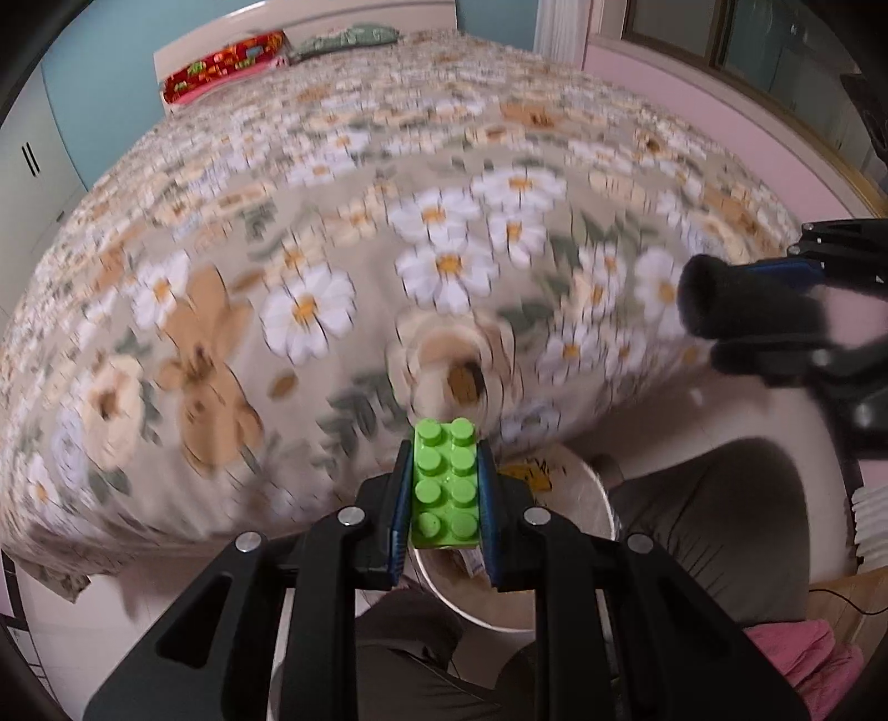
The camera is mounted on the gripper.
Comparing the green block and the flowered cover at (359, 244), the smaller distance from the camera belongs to the green block.
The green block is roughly 1.9 centimeters across.
